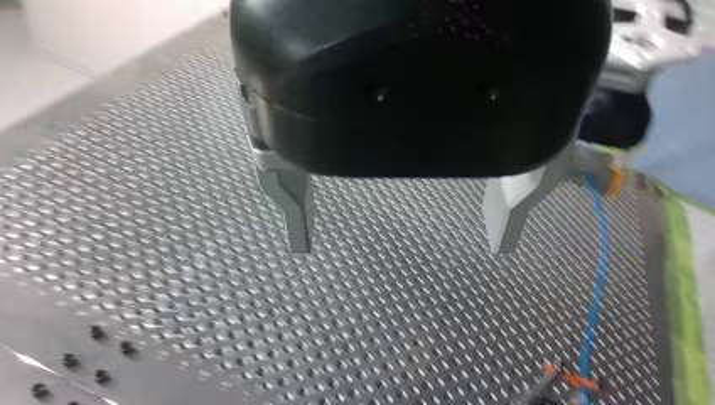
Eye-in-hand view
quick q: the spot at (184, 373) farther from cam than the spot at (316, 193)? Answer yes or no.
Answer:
No
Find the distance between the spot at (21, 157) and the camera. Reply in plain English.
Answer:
Somewhere near 0.555 m.
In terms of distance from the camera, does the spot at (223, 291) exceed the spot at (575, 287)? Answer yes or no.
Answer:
No
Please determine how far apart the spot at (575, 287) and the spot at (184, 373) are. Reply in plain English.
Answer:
The distance is about 0.459 m.
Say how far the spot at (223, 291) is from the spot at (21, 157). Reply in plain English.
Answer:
Just about 0.277 m.
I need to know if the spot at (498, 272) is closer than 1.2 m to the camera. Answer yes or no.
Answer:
Yes
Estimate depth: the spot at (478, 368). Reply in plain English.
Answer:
I'd say 0.507 m.
